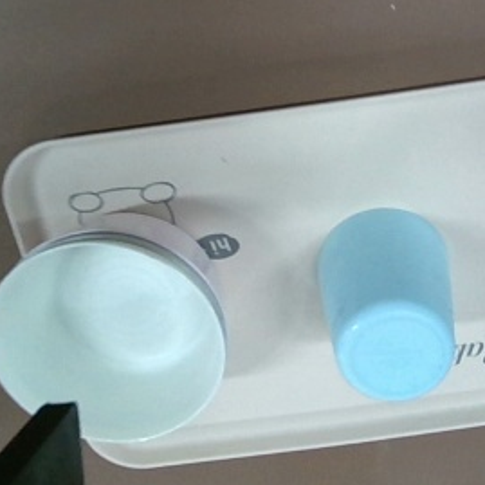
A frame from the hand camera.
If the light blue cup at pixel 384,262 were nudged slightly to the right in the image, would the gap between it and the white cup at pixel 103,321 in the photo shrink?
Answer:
no
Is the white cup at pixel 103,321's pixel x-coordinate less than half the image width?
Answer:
yes
